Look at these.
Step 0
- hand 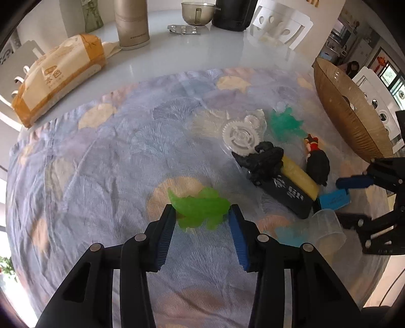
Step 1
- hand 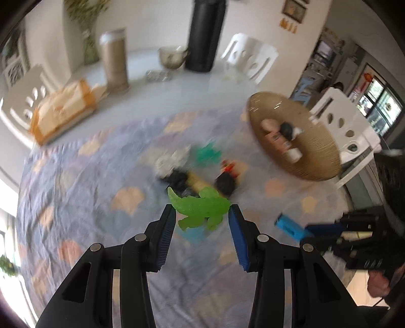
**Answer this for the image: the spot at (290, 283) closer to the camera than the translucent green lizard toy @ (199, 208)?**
no

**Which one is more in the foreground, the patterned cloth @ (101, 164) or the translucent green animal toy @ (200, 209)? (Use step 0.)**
the translucent green animal toy

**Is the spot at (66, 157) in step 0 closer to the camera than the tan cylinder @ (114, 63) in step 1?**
yes

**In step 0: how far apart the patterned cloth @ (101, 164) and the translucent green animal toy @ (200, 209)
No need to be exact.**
~11 cm

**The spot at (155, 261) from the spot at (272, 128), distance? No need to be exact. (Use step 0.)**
~17 cm

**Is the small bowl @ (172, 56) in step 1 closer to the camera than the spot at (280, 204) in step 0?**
no

